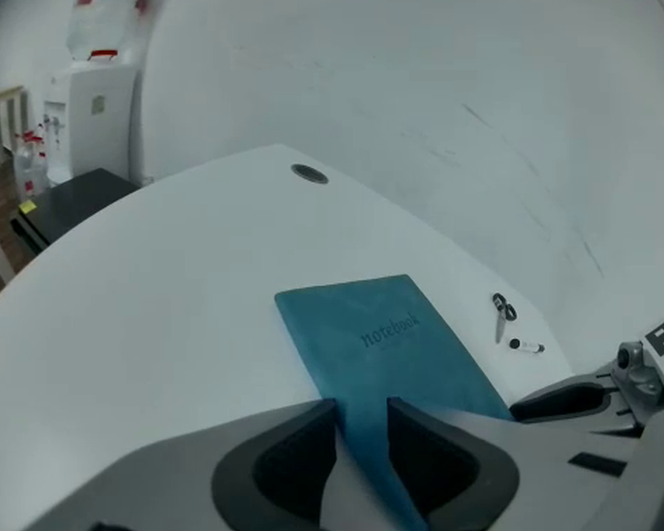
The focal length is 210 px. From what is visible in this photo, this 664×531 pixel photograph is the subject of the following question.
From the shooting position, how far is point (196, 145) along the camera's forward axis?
659mm

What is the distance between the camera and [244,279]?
155mm

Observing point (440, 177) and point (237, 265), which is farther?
point (440, 177)

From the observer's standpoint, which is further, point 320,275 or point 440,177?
point 440,177

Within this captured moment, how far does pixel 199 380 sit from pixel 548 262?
1.043 meters

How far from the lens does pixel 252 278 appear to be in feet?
0.522

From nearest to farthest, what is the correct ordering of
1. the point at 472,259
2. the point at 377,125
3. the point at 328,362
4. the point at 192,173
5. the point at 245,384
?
the point at 245,384
the point at 328,362
the point at 192,173
the point at 472,259
the point at 377,125

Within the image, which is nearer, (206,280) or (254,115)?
(206,280)

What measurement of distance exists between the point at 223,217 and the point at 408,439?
0.223 meters

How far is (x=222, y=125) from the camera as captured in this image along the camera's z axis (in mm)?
615

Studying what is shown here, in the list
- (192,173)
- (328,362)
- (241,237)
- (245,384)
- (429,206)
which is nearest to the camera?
(245,384)

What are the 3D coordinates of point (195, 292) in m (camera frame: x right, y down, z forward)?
(-0.092, 0.016, 0.132)

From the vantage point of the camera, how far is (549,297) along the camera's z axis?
0.652 meters

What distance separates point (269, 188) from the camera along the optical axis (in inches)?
10.90

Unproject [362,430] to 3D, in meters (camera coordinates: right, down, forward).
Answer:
(0.015, 0.094, 0.098)

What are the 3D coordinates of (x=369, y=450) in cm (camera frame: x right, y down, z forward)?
(1.8, 10.4, 9.1)

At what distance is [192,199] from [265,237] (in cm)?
8.9

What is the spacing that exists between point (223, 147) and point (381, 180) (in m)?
0.529

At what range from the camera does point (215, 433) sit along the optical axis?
0.196ft

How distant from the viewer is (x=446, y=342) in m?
0.156

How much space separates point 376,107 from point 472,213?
0.435 m

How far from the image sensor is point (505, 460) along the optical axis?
0.031 meters

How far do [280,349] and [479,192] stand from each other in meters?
0.709
